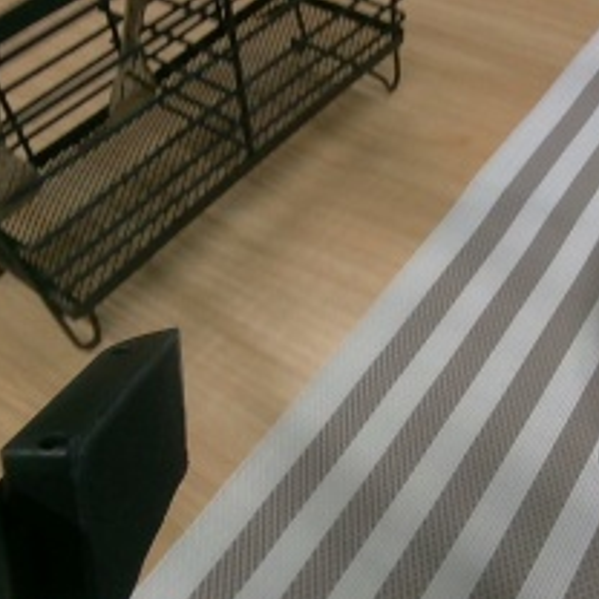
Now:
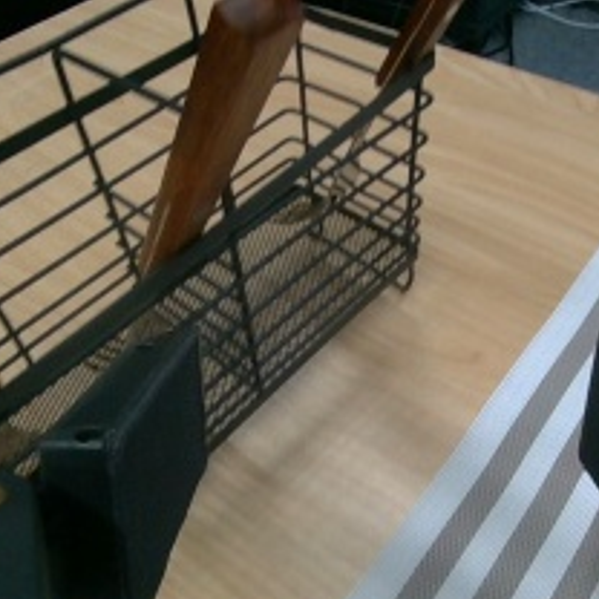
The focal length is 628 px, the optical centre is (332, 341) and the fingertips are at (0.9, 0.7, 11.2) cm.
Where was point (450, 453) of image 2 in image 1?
[440, 221]
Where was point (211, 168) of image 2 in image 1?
out of view
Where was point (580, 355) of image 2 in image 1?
[566, 137]
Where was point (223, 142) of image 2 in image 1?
out of view
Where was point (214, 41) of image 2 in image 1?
out of view
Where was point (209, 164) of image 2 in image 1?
out of view
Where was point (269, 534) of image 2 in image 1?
[269, 292]
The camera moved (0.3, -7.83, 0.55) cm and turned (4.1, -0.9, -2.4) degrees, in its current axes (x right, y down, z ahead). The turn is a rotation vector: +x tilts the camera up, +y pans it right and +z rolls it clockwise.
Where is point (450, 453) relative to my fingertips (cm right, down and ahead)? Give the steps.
Same point in image 1: (440, 221)
Lens distortion: small
With the camera's turn undone = (440, 221) rotated by (-4.1, 0.9, 2.4) degrees = (453, 272)
Disparity in y = 272 - 453 = -181 px
Pixels from centre = 272 - 341 = -69 px
Depth = (focal length × move down - pixels from centre × move ahead) / disparity = (628 × (-7.83) - (-69) × 0.55) / (-181) = (-4917.24 - (-37.95)) / (-181) = -4879.29 / (-181) = 27.0 cm
Right of the camera = (x - centre x) × depth / focal length = (450 - 332) × 27.0 / 628 = 5.1 cm
Down from the camera = (y - centre y) × depth / focal length = (453 - 341) × 27.0 / 628 = 4.8 cm
Offset = (right, down, depth) - fingertips = (5.1, 4.8, 27.0) - (0.9, 0.7, 11.2) = (4.2, 4.1, 15.8) cm
Would the fingertips close on that exact spot? no
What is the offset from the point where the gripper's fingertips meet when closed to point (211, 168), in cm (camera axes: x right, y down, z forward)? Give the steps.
Same point in image 1: out of view, so can't triangulate
Depth by eye ≈ 13.3 cm
Right of the camera = (x - centre x) × depth / focal length = (211 - 332) × 13.3 / 628 = -2.6 cm
Down from the camera = (y - centre y) × depth / focal length = (168 - 341) × 13.3 / 628 = -3.7 cm
Offset = (right, down, depth) - fingertips = (-2.6, -3.7, 13.3) - (0.9, 0.7, 11.2) = (-3.5, -4.4, 2.1) cm
Would the fingertips close on that exact spot? no
